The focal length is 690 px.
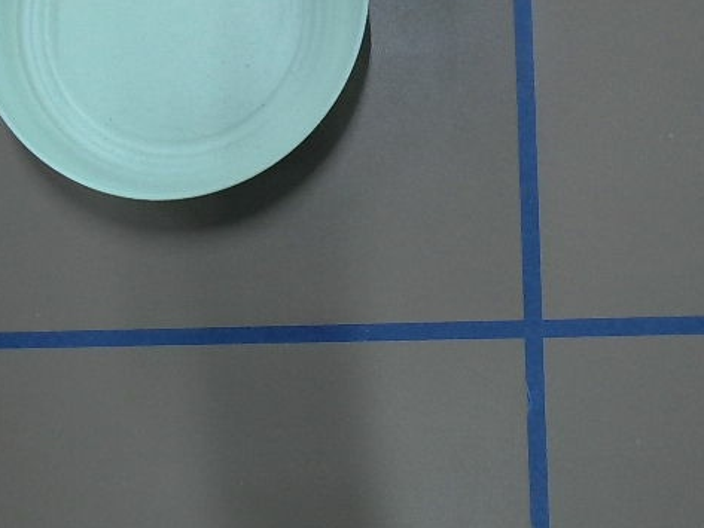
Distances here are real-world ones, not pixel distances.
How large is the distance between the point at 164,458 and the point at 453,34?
30.2cm

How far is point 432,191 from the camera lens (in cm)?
40.1

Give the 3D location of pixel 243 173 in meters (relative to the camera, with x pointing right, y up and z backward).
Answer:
(-0.060, 0.050, -0.380)

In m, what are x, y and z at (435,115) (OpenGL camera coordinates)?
(0.048, 0.086, -0.403)

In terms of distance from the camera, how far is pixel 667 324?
389 millimetres

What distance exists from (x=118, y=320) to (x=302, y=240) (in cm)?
12.2

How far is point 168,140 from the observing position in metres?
0.41

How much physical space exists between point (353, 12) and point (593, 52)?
0.14 metres

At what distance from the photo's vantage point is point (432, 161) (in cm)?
40.2

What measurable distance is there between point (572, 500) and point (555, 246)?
143 mm

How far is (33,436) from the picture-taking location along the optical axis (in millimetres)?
407

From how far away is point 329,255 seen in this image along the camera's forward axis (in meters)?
0.40

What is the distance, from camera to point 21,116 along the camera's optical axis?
1.281 feet

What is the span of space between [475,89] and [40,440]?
333 mm

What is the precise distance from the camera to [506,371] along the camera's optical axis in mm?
393

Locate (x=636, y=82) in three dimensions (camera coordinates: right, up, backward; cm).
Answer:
(16.1, 10.3, -39.8)

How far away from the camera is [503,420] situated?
39.1 centimetres

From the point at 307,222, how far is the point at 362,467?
0.480ft
